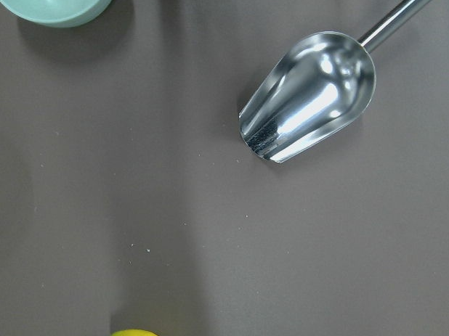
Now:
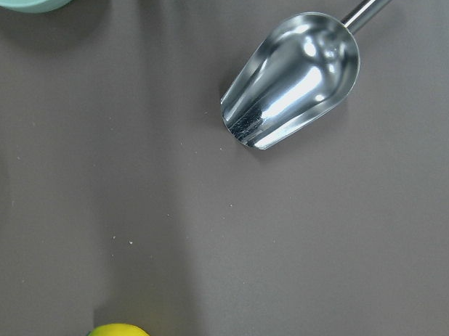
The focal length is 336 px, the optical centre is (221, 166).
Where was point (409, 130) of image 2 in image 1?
[422, 147]
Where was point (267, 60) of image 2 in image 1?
[284, 76]
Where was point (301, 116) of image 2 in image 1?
[316, 131]
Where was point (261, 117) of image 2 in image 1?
[278, 131]
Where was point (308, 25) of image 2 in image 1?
[325, 44]
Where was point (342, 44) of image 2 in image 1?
[358, 62]
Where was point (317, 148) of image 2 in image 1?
[332, 162]
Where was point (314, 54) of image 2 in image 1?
[330, 71]
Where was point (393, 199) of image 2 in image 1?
[406, 213]
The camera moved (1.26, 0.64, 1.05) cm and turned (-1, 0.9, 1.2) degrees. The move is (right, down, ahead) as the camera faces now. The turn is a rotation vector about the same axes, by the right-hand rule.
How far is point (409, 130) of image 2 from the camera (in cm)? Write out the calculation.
Same point in image 1: (422, 147)
Lens distortion: small
Corrected for the turn = (422, 147) rotated by (1, -0.9, -1.2) degrees = (415, 137)
Parallax in y = 137 − 130 = 7 px, too small to triangulate
Estimated depth ≈ 36.7 cm
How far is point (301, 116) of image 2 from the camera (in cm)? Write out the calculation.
Same point in image 1: (316, 131)
Lens distortion: small
Corrected for the turn = (316, 131) rotated by (1, -0.9, -1.2) degrees = (310, 123)
Parallax in x = 310 − 301 = 9 px, too small to triangulate
Estimated depth ≈ 34.2 cm
